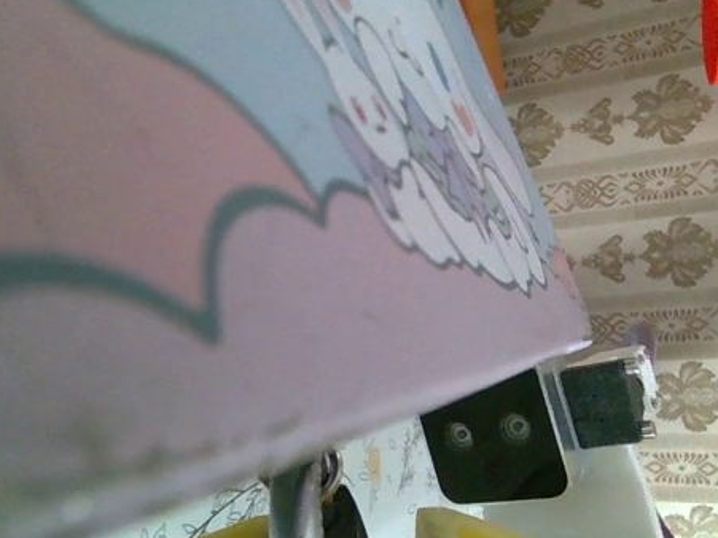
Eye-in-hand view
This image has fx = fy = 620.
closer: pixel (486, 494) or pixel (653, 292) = Pixel (486, 494)
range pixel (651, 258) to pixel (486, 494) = 0.513 m
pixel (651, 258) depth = 0.619 m
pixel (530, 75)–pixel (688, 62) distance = 0.149 m
